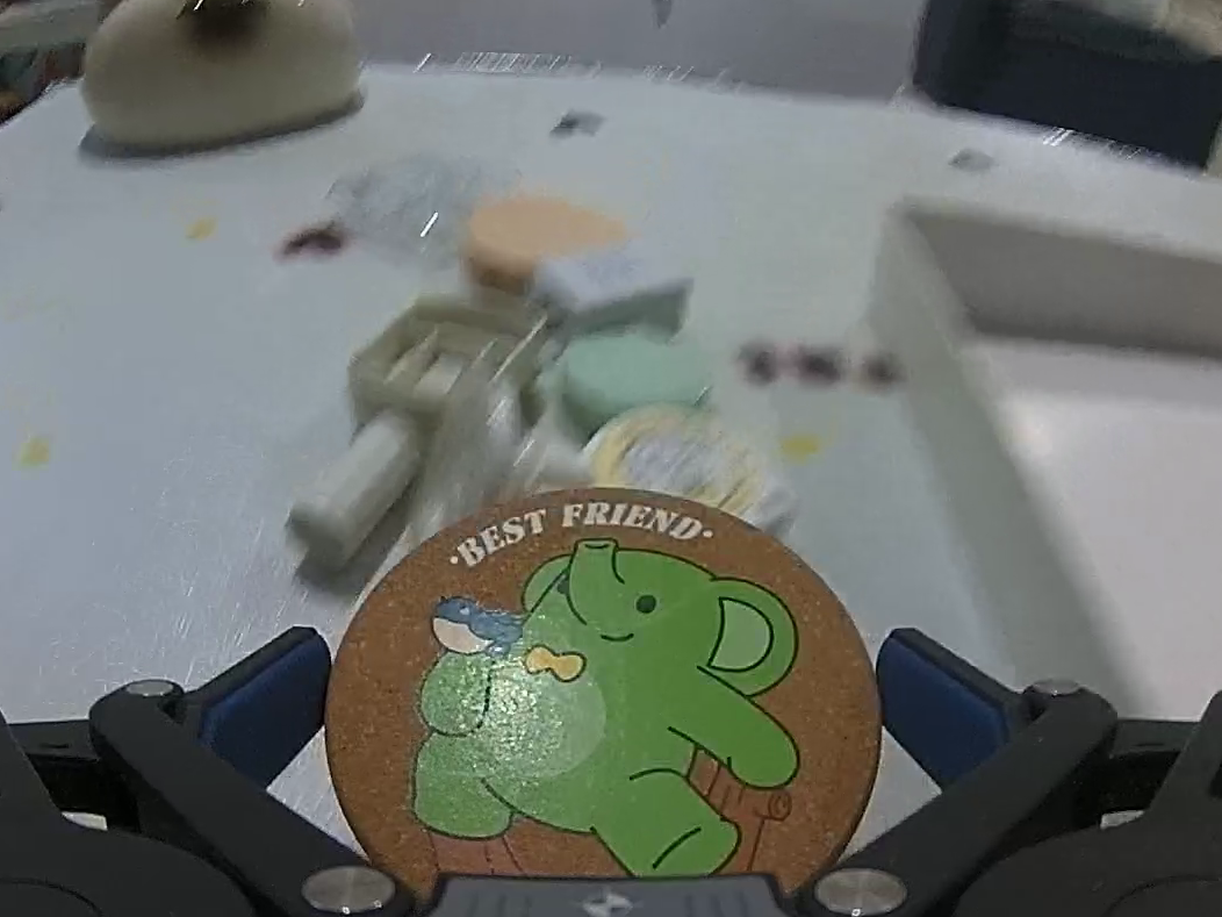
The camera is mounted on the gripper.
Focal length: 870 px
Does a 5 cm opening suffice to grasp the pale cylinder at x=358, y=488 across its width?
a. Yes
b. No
a
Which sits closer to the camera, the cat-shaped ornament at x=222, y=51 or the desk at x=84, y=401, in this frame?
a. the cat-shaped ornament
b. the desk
b
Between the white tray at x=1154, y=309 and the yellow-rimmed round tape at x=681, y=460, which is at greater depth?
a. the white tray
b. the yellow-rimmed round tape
a
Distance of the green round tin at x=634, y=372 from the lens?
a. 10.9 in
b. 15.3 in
a
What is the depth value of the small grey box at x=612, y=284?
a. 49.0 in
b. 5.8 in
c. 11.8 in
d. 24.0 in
c
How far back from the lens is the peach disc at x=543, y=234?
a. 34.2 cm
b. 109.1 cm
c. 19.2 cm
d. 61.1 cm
a
